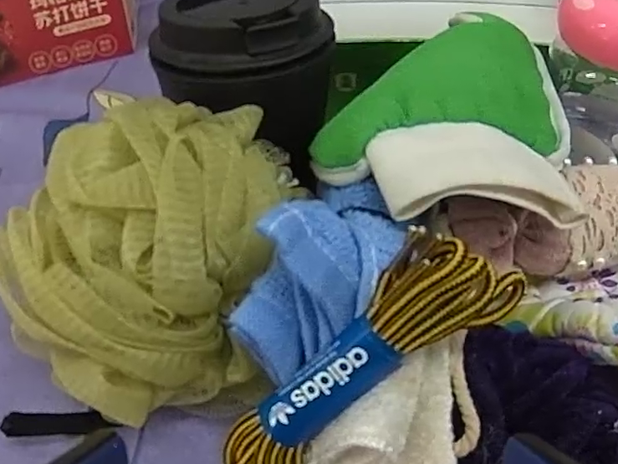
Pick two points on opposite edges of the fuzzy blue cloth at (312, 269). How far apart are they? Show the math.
Actual size ~ 4.1 cm
Opposite edges: (264, 214), (355, 318)
Size in the image = sqrt((355 - 264)**2 + (318 - 214)**2) = 138 px
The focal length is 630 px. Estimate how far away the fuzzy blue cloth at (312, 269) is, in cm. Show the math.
Distance from the camera = focal length * actual size / size in the image = 630 * 4.1 / 138 = 18.7 cm
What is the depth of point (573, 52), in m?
0.277
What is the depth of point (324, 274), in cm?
18.4
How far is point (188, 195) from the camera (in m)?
0.206
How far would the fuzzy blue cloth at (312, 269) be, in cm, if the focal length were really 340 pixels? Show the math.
Distance from the camera = focal length * actual size / size in the image = 340 * 4.1 / 138 = 10.1 cm
